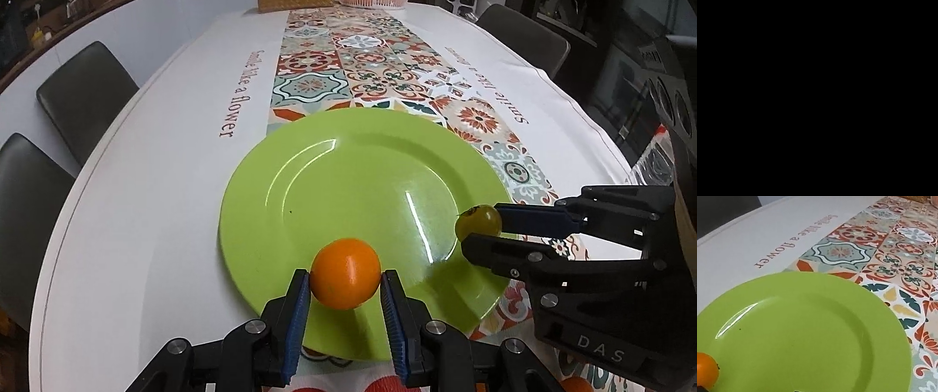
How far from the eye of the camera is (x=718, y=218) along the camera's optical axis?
0.883 metres

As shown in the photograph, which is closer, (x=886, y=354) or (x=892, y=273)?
(x=886, y=354)

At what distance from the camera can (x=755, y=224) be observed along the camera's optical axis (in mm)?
487

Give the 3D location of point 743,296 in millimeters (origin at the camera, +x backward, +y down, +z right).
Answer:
(-236, 0, -84)

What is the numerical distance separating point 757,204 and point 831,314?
101.1 cm

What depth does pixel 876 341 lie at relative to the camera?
185mm

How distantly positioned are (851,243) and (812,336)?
0.746 ft

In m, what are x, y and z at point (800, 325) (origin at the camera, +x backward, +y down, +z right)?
(-0.213, 0.031, -0.017)

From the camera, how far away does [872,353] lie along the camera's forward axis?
0.177 meters

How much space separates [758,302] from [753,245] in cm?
19.0

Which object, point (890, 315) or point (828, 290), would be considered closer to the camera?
point (890, 315)

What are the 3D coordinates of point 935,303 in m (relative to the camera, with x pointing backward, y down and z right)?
(-0.248, 0.003, 0.151)

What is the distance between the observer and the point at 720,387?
0.158 m

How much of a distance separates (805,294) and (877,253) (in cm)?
16.6

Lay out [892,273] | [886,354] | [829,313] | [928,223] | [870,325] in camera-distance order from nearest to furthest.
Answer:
[886,354]
[870,325]
[829,313]
[892,273]
[928,223]

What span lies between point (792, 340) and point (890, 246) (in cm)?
26.9

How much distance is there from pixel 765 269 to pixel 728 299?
0.093 m

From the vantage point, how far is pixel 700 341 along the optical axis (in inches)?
7.45

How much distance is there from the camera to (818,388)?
15.9cm

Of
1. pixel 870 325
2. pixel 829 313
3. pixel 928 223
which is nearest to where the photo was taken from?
pixel 870 325

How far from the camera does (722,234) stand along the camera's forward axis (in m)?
0.465

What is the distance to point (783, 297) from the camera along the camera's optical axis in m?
0.240
